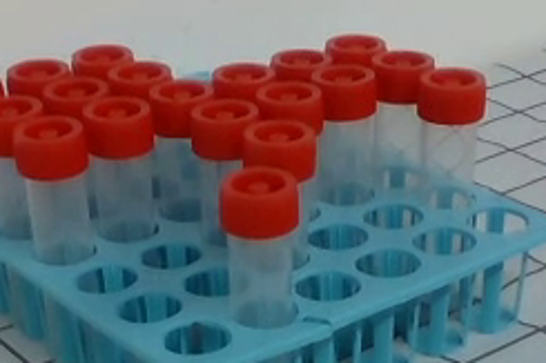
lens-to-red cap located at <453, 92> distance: 59.9 cm
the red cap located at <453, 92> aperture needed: 2.9 cm
